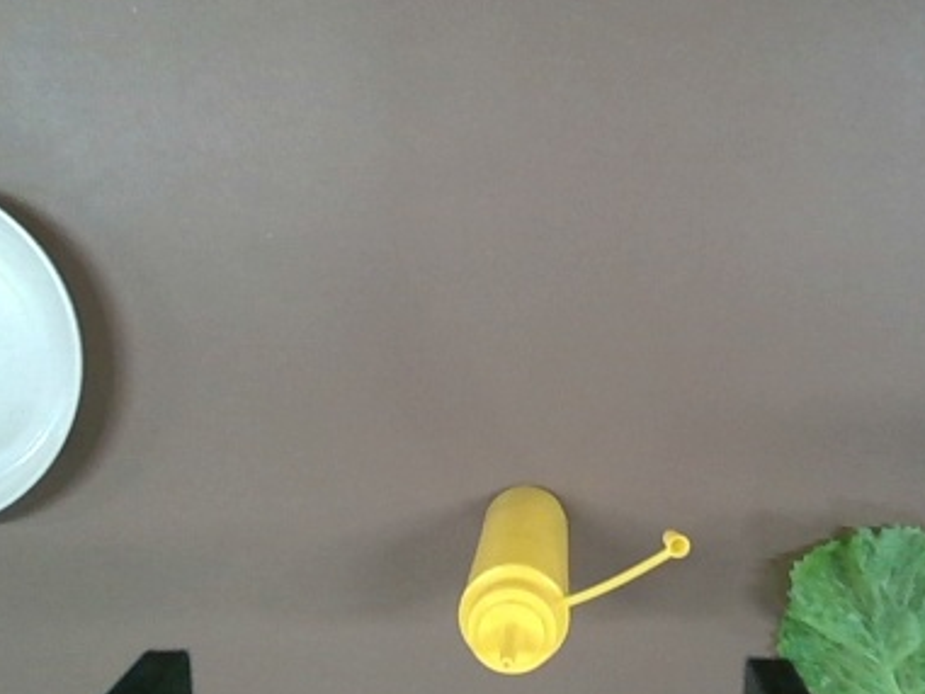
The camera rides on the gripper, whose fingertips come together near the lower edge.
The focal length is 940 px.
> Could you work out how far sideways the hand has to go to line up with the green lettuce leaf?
Maybe 8.1 inches to the right.
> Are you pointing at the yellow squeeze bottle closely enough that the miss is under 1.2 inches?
no
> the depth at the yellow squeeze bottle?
It's roughly 15.4 inches from the lens.
